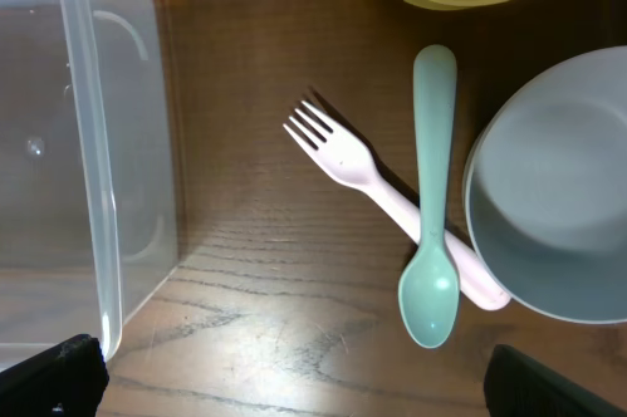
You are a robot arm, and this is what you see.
Operator: Is the green spoon at column 427, row 283 within a radius of 30cm around the gripper fingertips? True or false?
Robot: True
